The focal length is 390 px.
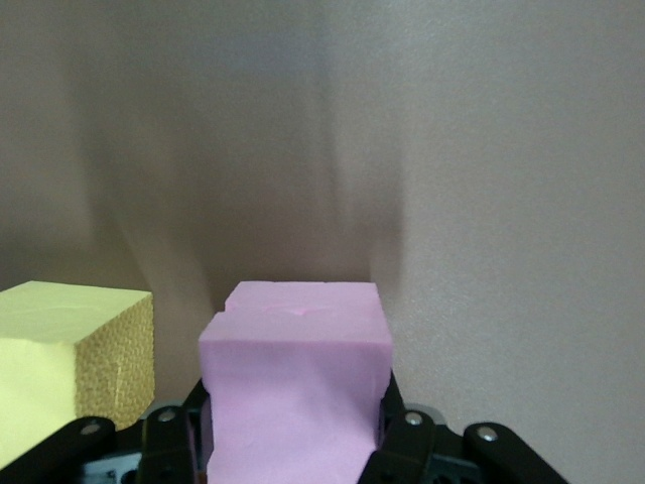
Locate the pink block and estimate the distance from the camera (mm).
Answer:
[294,387], 124 mm

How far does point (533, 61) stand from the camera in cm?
16.0

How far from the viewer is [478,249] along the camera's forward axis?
0.177 meters

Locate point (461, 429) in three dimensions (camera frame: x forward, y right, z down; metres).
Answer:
(0.195, 0.068, 0.092)

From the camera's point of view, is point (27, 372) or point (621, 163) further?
point (621, 163)

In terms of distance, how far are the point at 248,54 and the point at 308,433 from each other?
0.495 ft

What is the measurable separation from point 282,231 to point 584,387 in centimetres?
16.3

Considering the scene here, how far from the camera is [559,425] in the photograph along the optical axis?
0.191 meters

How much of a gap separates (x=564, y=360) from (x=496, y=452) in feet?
0.368

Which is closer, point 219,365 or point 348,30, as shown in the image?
point 219,365

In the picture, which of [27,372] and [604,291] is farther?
[604,291]

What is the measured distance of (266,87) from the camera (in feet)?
0.553

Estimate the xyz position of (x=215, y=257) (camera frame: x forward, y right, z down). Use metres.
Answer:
(0.185, -0.052, 0.005)

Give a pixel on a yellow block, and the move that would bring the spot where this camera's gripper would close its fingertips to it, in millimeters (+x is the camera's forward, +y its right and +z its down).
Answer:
(71, 353), offset (-29, -79, -25)

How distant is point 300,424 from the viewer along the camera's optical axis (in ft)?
0.416

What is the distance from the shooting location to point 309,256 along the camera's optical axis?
0.182 meters

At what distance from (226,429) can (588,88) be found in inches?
7.58

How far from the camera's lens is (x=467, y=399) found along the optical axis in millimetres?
192

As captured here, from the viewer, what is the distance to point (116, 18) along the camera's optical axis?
0.167m
